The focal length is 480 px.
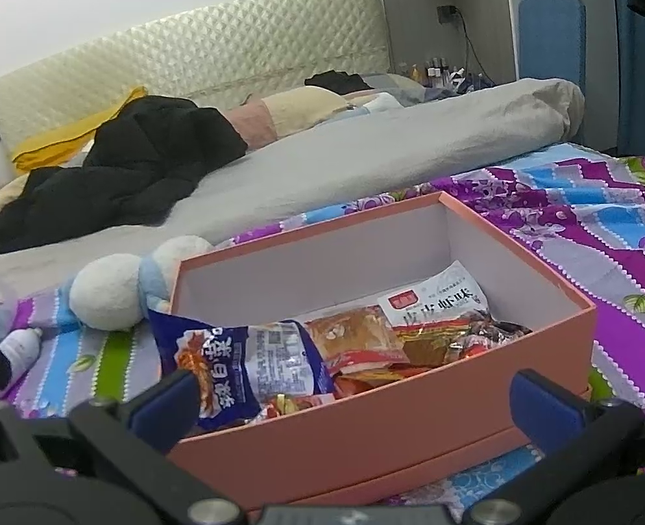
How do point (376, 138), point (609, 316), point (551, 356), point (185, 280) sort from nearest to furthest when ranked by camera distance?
point (551, 356)
point (609, 316)
point (185, 280)
point (376, 138)

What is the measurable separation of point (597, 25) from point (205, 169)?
2.029m

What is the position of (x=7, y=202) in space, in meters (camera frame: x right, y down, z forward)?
(-0.870, -0.161, 1.114)

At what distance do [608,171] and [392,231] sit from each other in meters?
0.513

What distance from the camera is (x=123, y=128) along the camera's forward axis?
3.407 ft

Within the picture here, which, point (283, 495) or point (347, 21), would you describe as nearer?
point (283, 495)

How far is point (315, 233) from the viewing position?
57.5 cm

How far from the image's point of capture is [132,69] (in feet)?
5.936

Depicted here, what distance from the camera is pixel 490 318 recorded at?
487mm

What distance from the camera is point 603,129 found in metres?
2.136

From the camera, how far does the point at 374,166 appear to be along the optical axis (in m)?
0.878

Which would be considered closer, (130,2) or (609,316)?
(609,316)

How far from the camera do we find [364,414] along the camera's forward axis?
30.3 centimetres

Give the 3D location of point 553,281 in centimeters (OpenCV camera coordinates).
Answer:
(19.2, 1.6, 36.9)

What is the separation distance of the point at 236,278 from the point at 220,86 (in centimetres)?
159.5

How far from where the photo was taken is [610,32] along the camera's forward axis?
75.66 inches

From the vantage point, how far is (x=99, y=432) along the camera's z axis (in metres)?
0.075

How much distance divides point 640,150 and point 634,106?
24.0cm

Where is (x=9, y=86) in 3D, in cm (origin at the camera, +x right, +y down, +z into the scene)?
(-138.8, -76.0, 168.7)

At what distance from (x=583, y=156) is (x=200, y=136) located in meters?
0.857

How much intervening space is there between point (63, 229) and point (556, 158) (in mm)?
1050

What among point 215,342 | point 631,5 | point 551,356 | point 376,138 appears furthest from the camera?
point 631,5

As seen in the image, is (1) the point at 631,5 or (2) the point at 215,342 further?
(1) the point at 631,5
